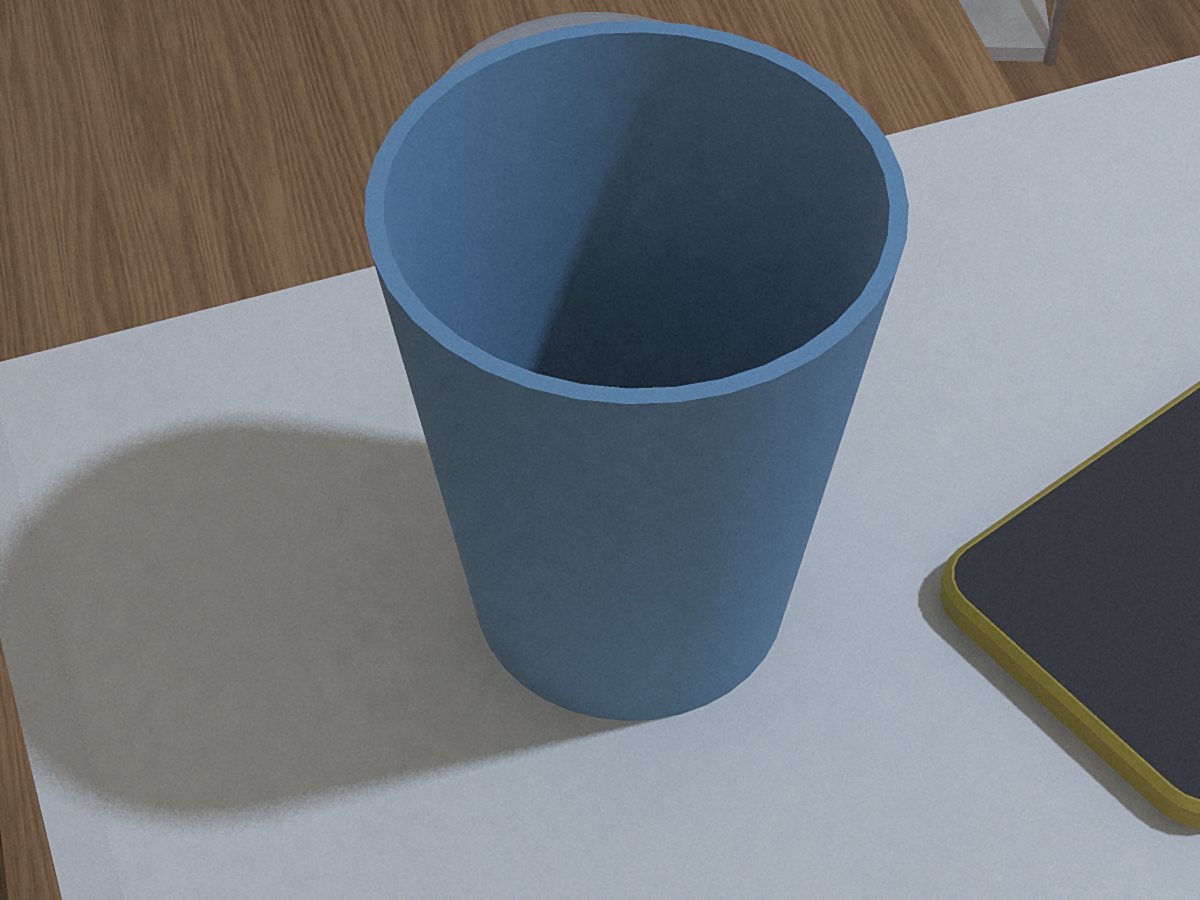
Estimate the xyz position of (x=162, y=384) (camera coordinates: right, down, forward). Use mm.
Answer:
(-92, -14, 477)

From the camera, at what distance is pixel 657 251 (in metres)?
0.419

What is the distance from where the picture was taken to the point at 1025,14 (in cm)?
219.9

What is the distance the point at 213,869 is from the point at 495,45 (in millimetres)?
901

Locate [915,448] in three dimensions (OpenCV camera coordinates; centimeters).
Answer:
(6.5, 0.0, 46.6)

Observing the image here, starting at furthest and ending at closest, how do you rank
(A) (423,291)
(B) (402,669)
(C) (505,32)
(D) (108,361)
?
(C) (505,32), (D) (108,361), (B) (402,669), (A) (423,291)

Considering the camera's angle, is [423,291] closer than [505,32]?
Yes

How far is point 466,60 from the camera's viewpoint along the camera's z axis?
1.245 meters

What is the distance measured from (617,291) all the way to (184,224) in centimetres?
80.2

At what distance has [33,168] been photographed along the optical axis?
3.996ft

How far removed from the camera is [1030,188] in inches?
20.23

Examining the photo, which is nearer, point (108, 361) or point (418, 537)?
point (418, 537)

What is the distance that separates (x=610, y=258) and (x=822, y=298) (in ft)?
0.145

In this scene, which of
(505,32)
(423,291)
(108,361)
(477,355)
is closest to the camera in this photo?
(477,355)

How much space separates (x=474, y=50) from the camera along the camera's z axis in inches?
49.19

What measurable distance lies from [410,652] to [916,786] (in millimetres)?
98

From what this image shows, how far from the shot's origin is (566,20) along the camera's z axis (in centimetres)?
126.7

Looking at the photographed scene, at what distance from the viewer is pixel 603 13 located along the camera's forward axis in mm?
1269

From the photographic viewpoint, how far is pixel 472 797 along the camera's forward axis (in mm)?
413

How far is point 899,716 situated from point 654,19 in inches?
35.06

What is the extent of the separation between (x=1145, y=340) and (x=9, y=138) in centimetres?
87.8

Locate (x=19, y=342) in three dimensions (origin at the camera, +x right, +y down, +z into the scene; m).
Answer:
(-0.291, -0.054, 1.138)

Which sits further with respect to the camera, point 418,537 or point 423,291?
point 418,537
